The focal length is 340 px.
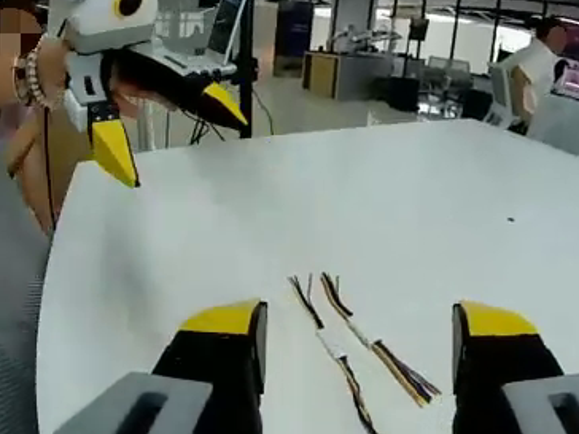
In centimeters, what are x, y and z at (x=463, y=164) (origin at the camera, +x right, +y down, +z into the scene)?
(35.9, -10.2, 62.2)

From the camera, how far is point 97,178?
50.8 centimetres

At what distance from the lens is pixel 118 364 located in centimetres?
22.3

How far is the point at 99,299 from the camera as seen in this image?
11.06 inches

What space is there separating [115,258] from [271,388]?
0.22 metres

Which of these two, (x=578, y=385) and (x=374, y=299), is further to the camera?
(x=374, y=299)

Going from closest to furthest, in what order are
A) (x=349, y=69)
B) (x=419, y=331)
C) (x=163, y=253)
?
1. (x=419, y=331)
2. (x=163, y=253)
3. (x=349, y=69)

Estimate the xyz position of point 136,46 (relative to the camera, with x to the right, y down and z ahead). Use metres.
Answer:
(-0.142, -0.139, 0.245)

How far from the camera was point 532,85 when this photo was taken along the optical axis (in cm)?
162.7

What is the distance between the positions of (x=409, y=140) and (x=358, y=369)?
641mm

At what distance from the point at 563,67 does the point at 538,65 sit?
3.483 feet

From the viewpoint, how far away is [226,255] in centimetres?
36.0

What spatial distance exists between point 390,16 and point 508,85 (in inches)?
155.73

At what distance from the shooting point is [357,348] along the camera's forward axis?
0.25 metres

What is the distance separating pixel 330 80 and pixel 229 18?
4349 mm

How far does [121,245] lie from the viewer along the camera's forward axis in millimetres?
359

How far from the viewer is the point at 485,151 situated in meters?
0.70

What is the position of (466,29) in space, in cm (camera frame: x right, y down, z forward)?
(294.5, -314.7, 445.0)

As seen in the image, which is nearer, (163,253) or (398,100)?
(163,253)

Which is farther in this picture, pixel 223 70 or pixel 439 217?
pixel 223 70

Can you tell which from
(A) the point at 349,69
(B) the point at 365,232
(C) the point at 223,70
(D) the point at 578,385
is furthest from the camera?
(A) the point at 349,69

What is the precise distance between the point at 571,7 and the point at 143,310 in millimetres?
6539

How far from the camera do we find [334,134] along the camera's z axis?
0.78 meters
